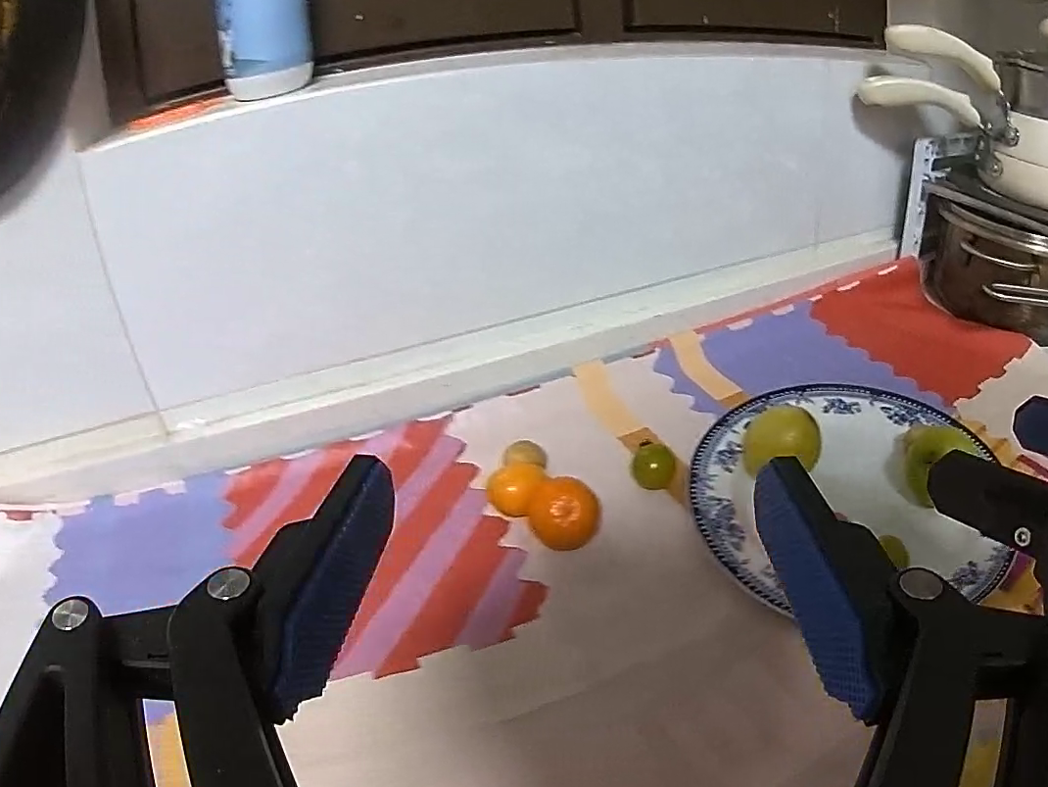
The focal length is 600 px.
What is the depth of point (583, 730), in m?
0.220
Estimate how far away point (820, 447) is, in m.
0.344
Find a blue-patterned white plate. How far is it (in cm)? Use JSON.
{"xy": [861, 479], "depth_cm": 34.6}
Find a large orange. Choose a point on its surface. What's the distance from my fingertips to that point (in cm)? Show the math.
Where the fingertips would meet: pixel (573, 464), depth ~ 13.1 cm
Large orange: pixel (561, 510), depth ~ 31.1 cm
Forward = object depth - fingertip depth = 31.1 - 13.1 = 18.0 cm
Right of the fingertips ~ -0.6 cm
Down from the fingertips ~ 7.4 cm
Total distance = sqrt(forward**2 + right**2 + down**2) = sqrt(18.0**2 + (-0.6)**2 + 7.4**2) = 19.5 cm
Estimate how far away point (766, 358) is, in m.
0.485
